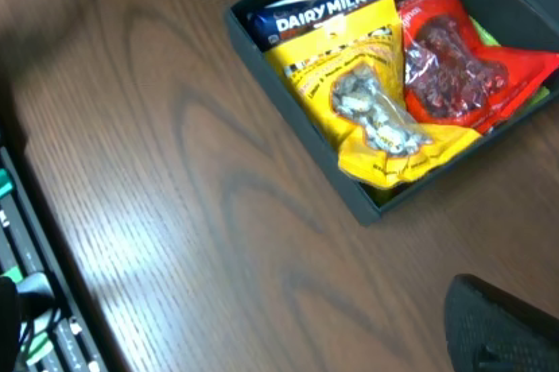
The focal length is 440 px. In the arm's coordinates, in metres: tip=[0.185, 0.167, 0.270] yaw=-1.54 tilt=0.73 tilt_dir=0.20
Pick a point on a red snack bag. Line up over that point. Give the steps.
Red snack bag: pixel (470, 80)
Where the gripper would land: (277, 287)
Gap right in the image ≈ 0.149 m
Gap up in the image ≈ 0.147 m
Image right, in the arm's axes = (cos(yaw), sin(yaw)) = (cos(-1.54), sin(-1.54)) = (0.031, -1.000)
Image up, in the arm's axes = (-sin(yaw), cos(yaw)) = (1.000, 0.031)
Move = gap right · image right + gap up · image up = 0.149 · (0.031, -1.000) + 0.147 · (1.000, 0.031) = (0.152, -0.144) m
Goal = tip + move = (0.185, 0.167) + (0.152, -0.144) = (0.337, 0.023) m
Distance to move = √(0.152² + (-0.144)²) = 0.209 m
Lined up already (within 0.02 m)? 0.209 ≥ 0.02, so no
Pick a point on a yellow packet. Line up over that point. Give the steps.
Yellow packet: pixel (340, 64)
Where the gripper would land: (277, 287)
Gap right in the image ≈ 0.054 m
Gap up in the image ≈ 0.157 m
Image right, in the arm's axes = (cos(yaw), sin(yaw)) = (cos(-1.54), sin(-1.54)) = (0.031, -1.000)
Image up, in the arm's axes = (-sin(yaw), cos(yaw)) = (1.000, 0.031)
Move = gap right · image right + gap up · image up = 0.054 · (0.031, -1.000) + 0.157 · (1.000, 0.031) = (0.159, -0.049) m
Goal = tip + move = (0.185, 0.167) + (0.159, -0.049) = (0.344, 0.118) m
Distance to move = √(0.159² + (-0.049)²) = 0.166 m
Lined up already (within 0.02 m)? 0.166 ≥ 0.02, so no
